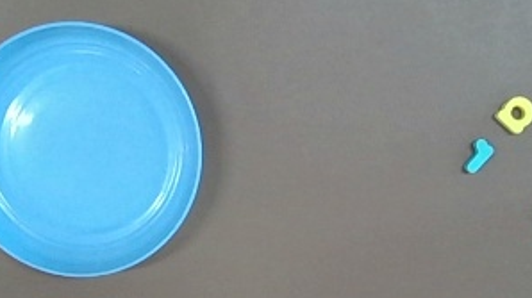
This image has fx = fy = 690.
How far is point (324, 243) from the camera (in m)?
0.572
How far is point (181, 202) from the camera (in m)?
0.551
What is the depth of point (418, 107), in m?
0.547
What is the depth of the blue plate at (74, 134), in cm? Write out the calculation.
Real size ~ 19.8 cm
Edges: (75, 22), (75, 275)
Size in pixels = 275 - 22 = 253 px
Depth = focal length * real size / size in pixels = 690 * 19.8 / 253 = 54.0 cm
